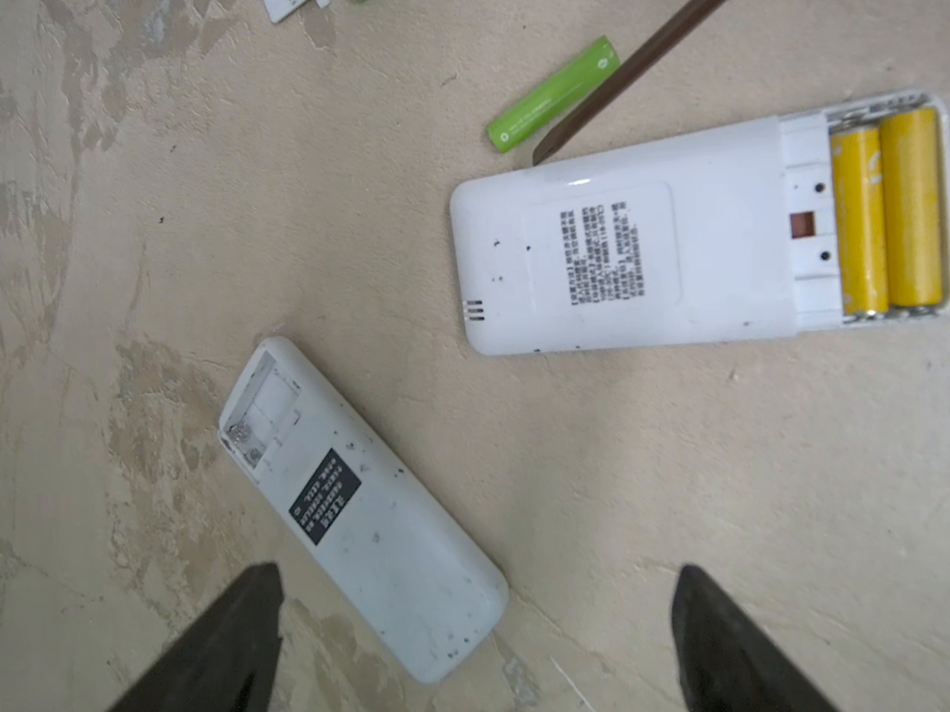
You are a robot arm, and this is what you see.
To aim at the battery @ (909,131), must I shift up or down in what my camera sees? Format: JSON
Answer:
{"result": "up"}
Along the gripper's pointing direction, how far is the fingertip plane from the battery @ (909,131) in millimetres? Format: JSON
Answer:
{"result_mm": 62}
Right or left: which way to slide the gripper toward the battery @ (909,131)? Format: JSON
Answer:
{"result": "right"}
